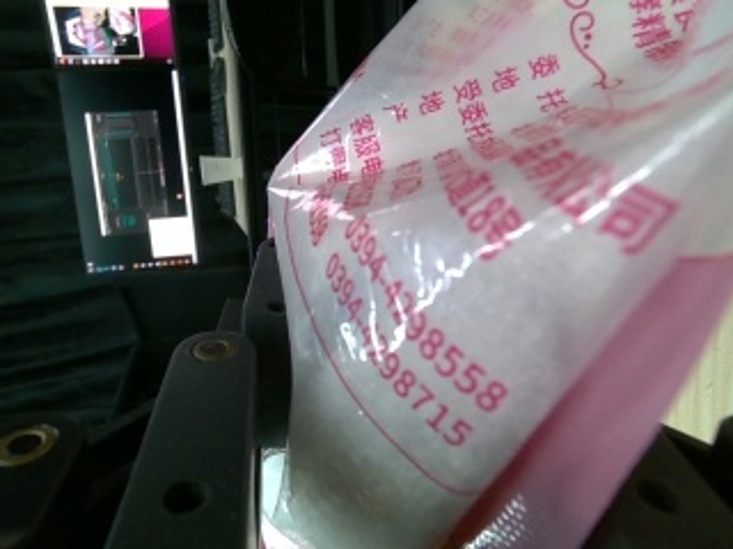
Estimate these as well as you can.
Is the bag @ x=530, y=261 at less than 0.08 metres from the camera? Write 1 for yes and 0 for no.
1
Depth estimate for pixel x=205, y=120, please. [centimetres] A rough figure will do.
About 205 centimetres from the camera.
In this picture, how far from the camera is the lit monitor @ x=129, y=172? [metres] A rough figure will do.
I'd say 1.96 metres.
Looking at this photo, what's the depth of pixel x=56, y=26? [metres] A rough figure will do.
It's roughly 1.83 metres from the lens.
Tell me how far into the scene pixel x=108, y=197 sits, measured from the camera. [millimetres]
I'd say 1965 millimetres.
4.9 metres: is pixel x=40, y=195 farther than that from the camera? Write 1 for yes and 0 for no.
0
